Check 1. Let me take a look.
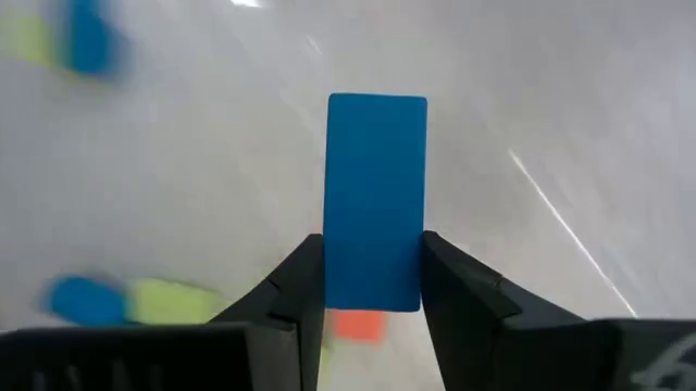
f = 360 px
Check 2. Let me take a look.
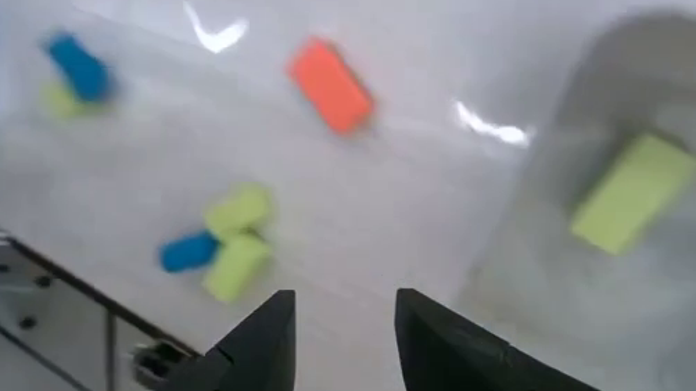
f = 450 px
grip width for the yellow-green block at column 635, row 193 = 3.3 cm
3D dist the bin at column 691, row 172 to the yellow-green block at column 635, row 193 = 2.4 cm
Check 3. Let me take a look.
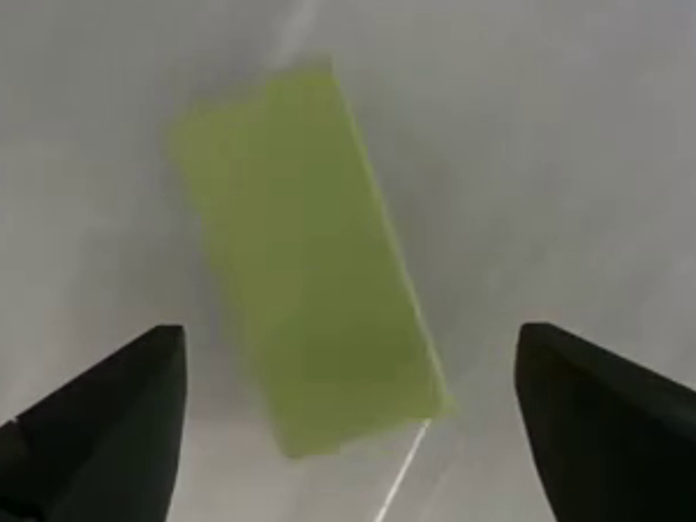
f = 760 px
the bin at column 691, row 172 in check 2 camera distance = 21.8 cm
